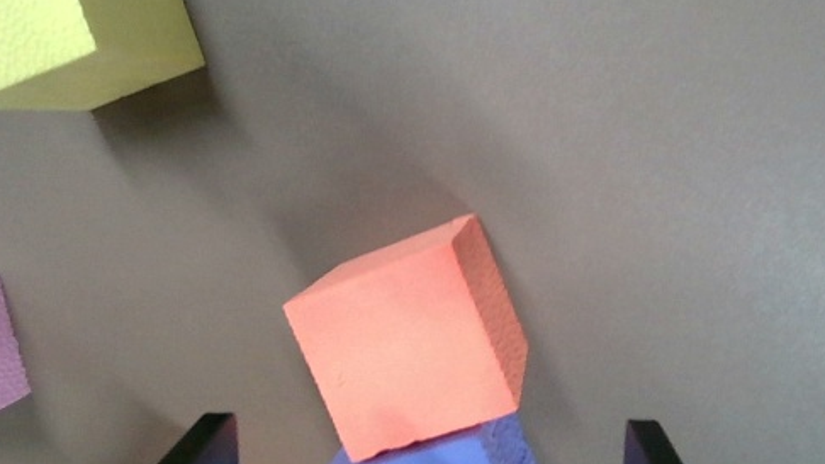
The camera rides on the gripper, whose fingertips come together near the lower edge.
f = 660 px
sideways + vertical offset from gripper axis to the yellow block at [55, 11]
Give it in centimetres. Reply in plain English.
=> To center the yellow block at [55, 11] on the tool axis, the gripper moves 12.4 cm to the left and 12.0 cm up.
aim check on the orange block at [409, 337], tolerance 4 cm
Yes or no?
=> yes
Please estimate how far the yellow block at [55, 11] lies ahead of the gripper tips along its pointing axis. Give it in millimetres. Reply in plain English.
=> Projected onto the approach axis, the distance from the fingertips to the yellow block at [55, 11] comes to 56 mm.
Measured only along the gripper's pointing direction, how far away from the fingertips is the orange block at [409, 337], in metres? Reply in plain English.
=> To be level with the orange block at [409, 337], the gripper must still advance 0.051 m.
